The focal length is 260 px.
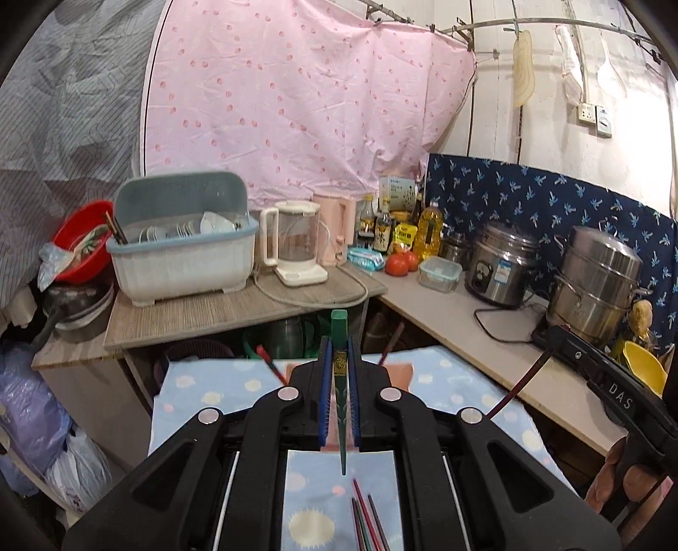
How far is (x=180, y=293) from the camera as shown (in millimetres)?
577

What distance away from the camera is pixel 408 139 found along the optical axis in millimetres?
1078

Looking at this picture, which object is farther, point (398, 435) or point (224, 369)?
point (224, 369)

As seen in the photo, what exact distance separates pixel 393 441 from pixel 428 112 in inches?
52.56

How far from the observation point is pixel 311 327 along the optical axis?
884mm

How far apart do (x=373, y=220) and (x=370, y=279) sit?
403mm

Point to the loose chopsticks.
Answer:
(367, 520)

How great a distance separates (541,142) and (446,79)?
547mm

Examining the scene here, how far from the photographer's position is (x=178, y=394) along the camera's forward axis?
393 mm

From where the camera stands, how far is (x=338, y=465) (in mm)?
328

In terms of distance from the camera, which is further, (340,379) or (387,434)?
(340,379)

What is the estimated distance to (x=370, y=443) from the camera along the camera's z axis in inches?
2.52

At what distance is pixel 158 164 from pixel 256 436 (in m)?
0.849

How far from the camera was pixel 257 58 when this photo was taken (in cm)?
60.0

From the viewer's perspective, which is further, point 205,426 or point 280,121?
point 280,121

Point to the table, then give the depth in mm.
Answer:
(211,381), 449 mm

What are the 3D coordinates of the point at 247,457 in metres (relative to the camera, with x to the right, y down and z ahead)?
(-0.023, 0.045, 0.050)

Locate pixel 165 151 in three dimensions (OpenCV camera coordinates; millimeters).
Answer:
(-530, -377, 596)

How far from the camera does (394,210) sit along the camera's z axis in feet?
3.991
